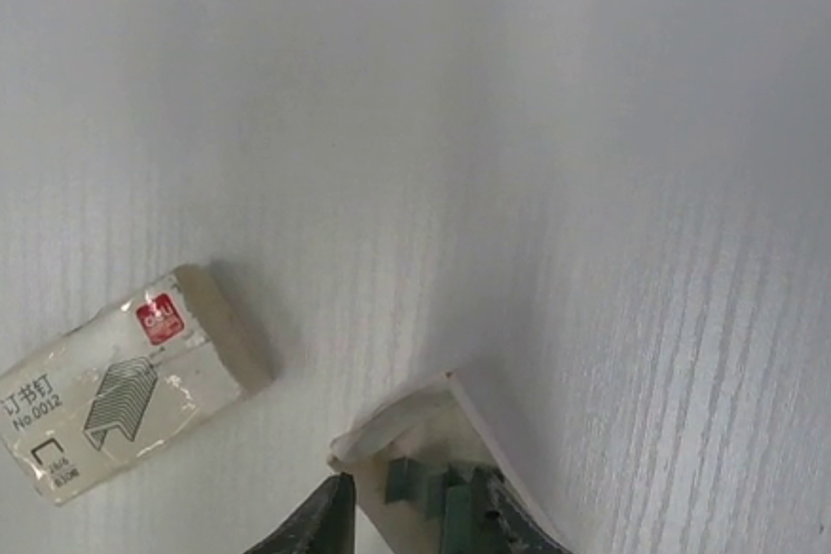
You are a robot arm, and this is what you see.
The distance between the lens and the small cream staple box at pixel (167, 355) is 152 mm.
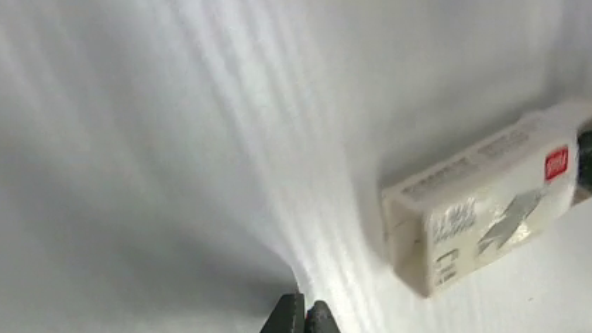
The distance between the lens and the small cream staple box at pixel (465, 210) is 138 mm.
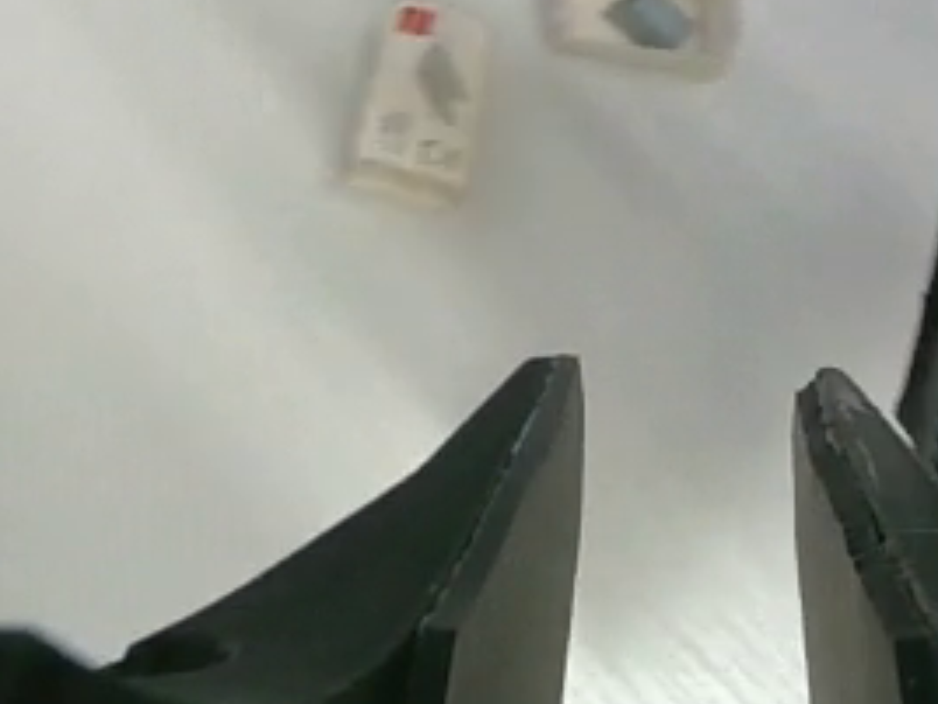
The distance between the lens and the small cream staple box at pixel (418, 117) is 367 mm.
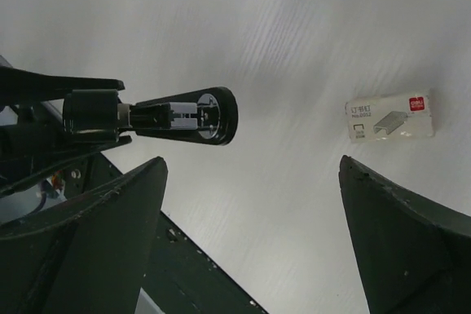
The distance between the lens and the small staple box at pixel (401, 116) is 207 mm.
